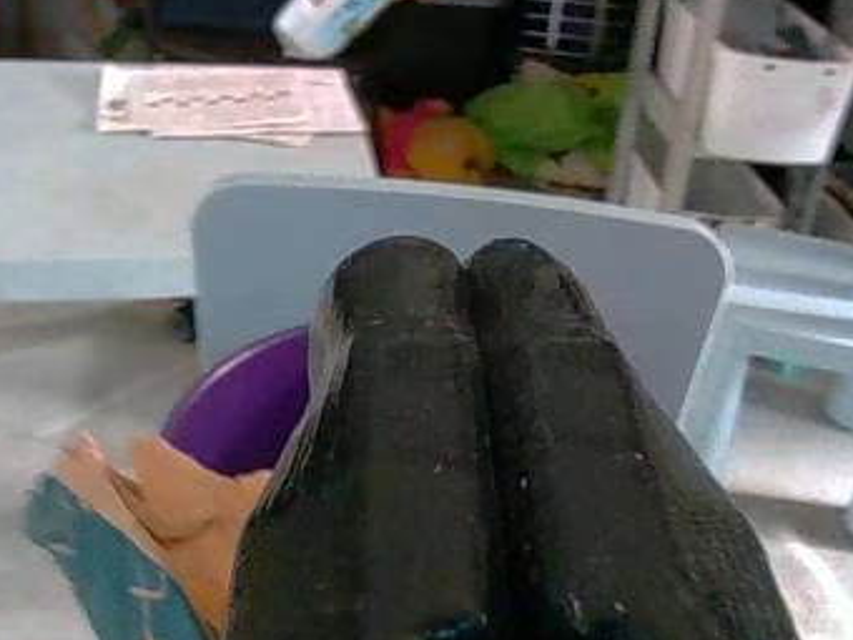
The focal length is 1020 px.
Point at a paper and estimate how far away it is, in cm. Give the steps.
Location: (282, 106)
Edges: (98, 98), (357, 108)
Apparent size = √((357 - 98)² + (108 - 98)²) = 259 px
Real size ≈ 30.6 cm
Distance from the camera = focal length × real size / apparent size = 1020 × 30.6 / 259 = 120.5 cm
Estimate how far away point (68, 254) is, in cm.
90.5
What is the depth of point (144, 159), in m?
1.076
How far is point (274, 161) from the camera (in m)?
1.092
